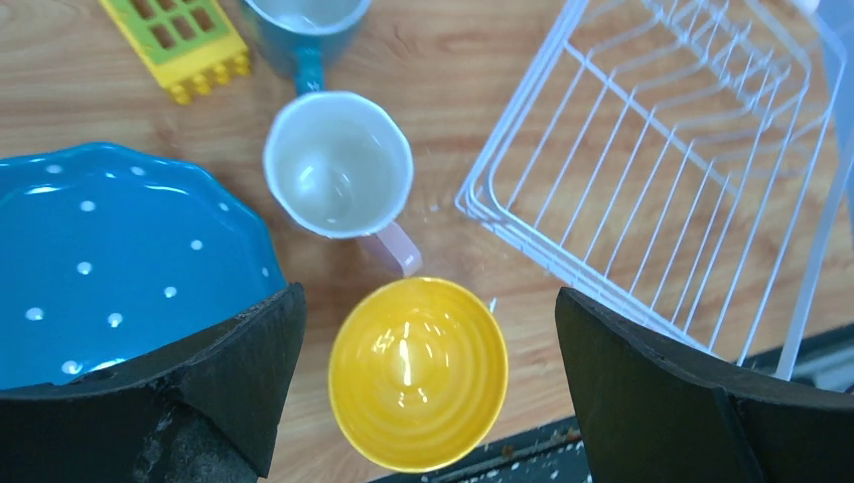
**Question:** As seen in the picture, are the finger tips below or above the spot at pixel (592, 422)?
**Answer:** Above.

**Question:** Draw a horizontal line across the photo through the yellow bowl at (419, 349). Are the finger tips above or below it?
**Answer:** Above.

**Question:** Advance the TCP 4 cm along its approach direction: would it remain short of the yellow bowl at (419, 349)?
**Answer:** Yep.

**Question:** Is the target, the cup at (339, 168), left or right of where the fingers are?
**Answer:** Left.

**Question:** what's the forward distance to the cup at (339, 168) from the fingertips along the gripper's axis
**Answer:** Around 18.0 cm.

